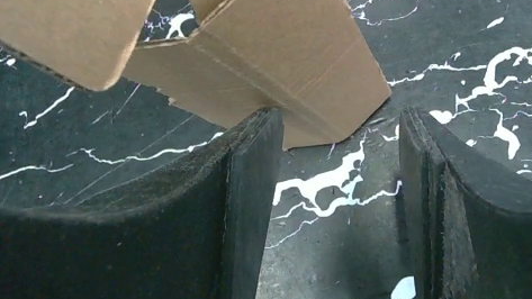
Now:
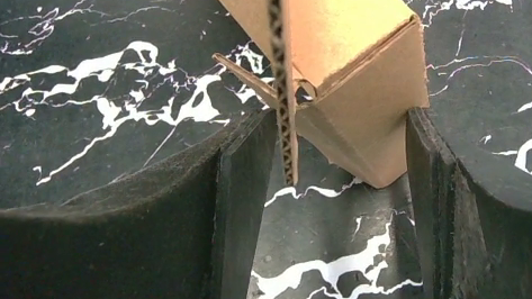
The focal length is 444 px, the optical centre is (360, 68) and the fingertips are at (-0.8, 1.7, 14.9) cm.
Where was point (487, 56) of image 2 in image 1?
out of view
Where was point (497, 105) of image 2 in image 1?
[466, 22]
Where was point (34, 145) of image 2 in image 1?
[18, 92]
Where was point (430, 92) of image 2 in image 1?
[398, 15]
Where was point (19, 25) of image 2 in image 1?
out of view
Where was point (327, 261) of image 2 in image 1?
[305, 179]
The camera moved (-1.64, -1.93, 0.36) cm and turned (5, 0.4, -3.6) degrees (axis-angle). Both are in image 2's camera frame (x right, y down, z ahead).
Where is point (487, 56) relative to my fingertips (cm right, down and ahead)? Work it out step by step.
Match in image 1: out of view, so can't triangulate
Estimated depth: about 24.3 cm
Right of the camera = (x - centre x) * depth / focal length = (487 - 360) * 24.3 / 444 = 7.0 cm
Down from the camera = (y - centre y) * depth / focal length = (56 - 68) * 24.3 / 444 = -0.7 cm
From the fingertips = (right, down, depth) - fingertips = (7.0, -0.7, 24.3) - (-0.8, 1.7, 14.9) = (7.8, -2.4, 9.4) cm
If I closed now, would that point be between the fingertips? no
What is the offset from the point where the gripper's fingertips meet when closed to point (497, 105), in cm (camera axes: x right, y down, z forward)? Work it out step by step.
Match in image 1: (466, 22)
Lens distortion: small
Without the rotation = (466, 22) rotated by (-5, -0.4, 3.6) degrees = (464, 68)
Disparity in y = 68 - 105 = -37 px
Pixels from centre = 68 - 68 = 0 px
Depth = (focal length * move down - pixels from centre * move ahead) / disparity = (444 * (-1.93) - 0 * 0.36) / (-37) = (-856.92 - 0) / (-37) = -856.92 / (-37) = 23.2 cm
Right of the camera = (x - centre x) * depth / focal length = (497 - 360) * 23.2 / 444 = 7.2 cm
Down from the camera = (y - centre y) * depth / focal length = (105 - 68) * 23.2 / 444 = 1.9 cm
From the fingertips = (right, down, depth) - fingertips = (7.2, 1.9, 23.2) - (-0.8, 1.7, 14.9) = (8.0, 0.2, 8.3) cm
If I closed now, would that point be between the fingertips? no
